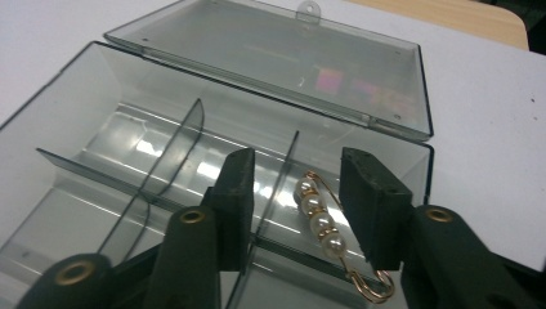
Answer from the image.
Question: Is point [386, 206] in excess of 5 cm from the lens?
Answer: Yes.

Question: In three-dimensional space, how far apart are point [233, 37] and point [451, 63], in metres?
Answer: Roughly 0.178 m.

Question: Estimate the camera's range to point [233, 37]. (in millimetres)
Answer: Roughly 227 mm.

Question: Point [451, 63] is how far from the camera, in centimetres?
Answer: Roughly 22.6 cm.

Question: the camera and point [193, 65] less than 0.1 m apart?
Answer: No.

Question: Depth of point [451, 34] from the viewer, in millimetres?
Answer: Roughly 245 mm.

